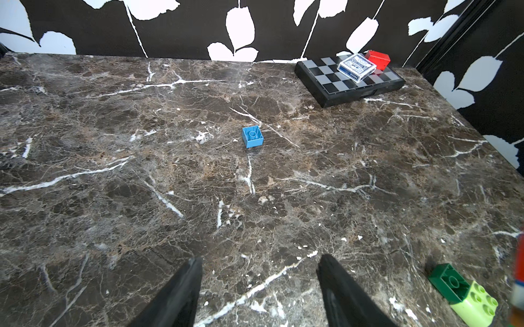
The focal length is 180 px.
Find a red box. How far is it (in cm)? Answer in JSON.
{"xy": [379, 58], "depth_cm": 50.1}
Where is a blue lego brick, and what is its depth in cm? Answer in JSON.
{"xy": [252, 134], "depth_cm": 35.0}
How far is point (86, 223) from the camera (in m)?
0.25
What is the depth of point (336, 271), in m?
0.08
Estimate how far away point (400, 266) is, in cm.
27.5
